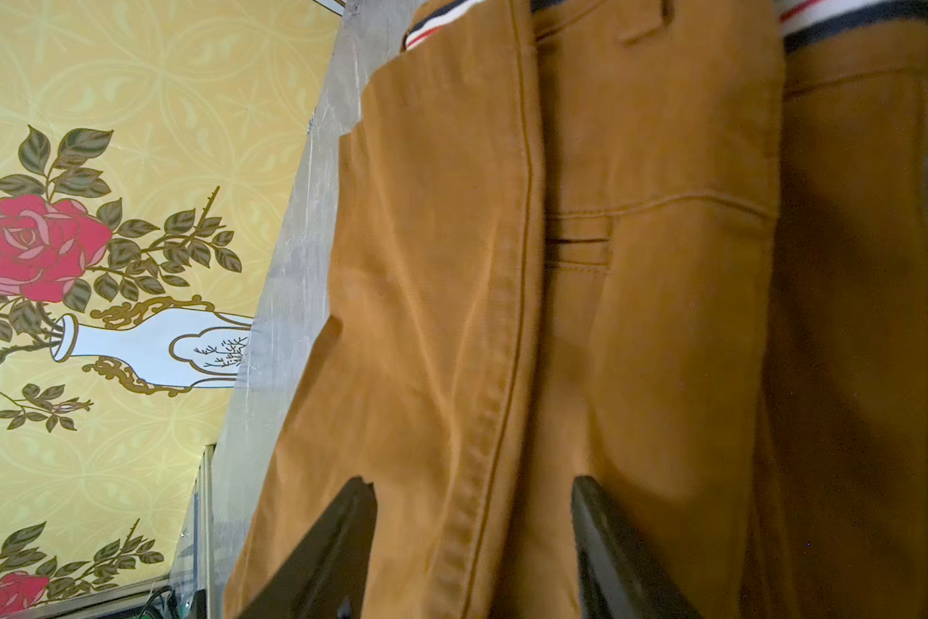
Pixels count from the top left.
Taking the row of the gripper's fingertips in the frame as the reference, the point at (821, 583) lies below it.
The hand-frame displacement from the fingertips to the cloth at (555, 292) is 1.2 inches right, 1.2 inches up and 1.8 inches forward.
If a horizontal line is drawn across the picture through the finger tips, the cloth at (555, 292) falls above it.
